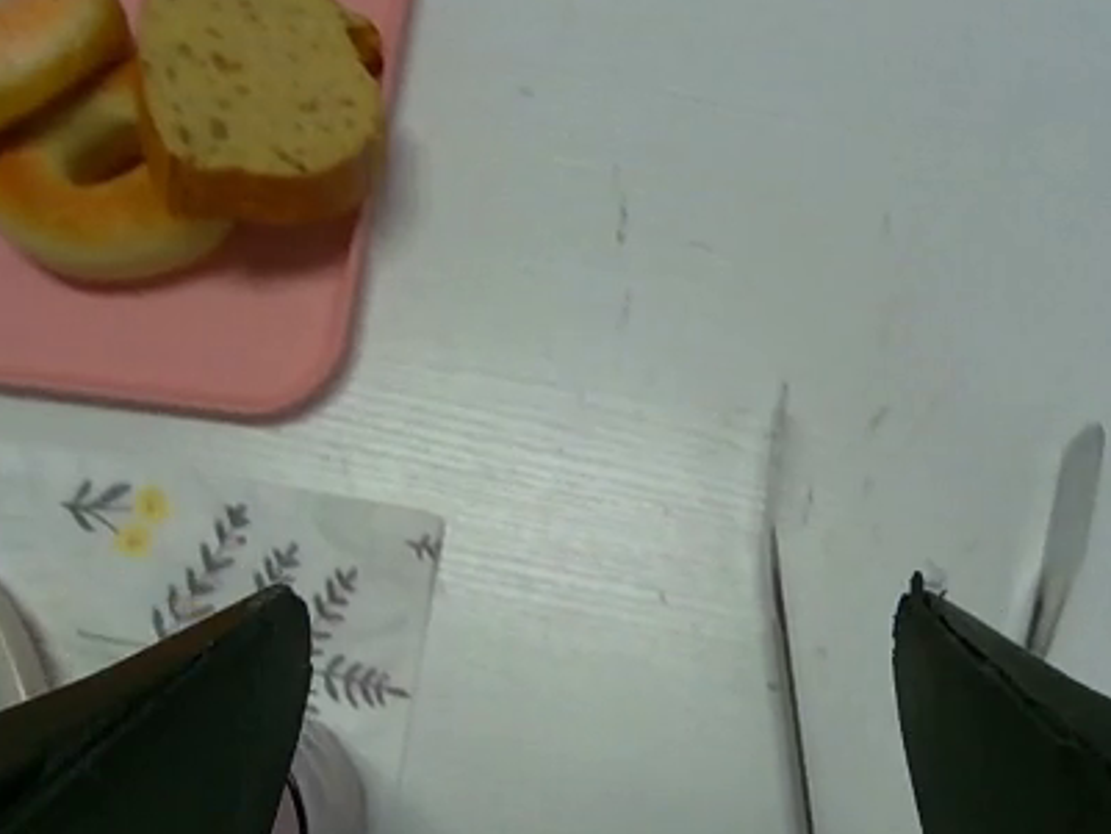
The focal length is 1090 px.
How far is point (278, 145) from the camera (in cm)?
37.0
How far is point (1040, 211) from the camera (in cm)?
43.6
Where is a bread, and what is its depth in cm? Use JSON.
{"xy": [259, 78], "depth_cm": 37.8}
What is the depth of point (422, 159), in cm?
43.3
